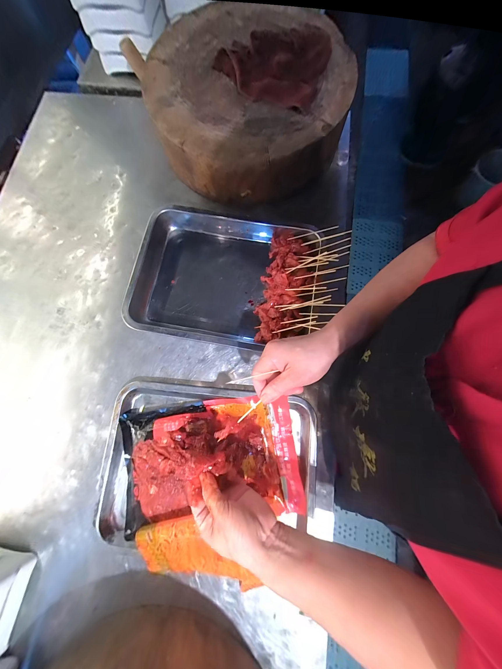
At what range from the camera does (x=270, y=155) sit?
0.397 metres

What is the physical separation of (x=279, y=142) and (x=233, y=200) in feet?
0.433

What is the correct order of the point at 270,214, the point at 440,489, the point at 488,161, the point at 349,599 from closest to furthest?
the point at 440,489
the point at 349,599
the point at 270,214
the point at 488,161

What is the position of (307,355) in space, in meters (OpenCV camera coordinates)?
(0.065, 0.024, 0.271)

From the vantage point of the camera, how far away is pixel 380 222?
4.079 feet

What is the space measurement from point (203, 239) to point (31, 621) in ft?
2.299

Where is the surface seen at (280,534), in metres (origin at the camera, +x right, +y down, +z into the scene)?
(0.034, 0.228, 0.266)

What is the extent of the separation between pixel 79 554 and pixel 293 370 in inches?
18.20

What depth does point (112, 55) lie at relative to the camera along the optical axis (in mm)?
536

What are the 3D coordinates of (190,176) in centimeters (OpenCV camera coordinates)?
(-12.1, -31.8, 46.9)

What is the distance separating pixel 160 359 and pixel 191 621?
1.290ft

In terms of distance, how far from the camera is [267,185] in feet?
1.460

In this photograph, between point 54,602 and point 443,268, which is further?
point 54,602

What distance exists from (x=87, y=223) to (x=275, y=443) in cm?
59.9

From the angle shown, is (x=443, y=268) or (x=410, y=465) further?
(x=443, y=268)

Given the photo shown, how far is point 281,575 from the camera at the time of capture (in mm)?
240

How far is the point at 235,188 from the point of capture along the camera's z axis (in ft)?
1.504

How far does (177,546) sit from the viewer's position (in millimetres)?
346

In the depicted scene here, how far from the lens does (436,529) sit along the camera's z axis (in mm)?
163

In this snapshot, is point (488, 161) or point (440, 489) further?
point (488, 161)

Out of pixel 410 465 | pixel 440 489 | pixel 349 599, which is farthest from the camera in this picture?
pixel 349 599

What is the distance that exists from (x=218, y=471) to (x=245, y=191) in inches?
19.21

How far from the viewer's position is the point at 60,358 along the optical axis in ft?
1.444
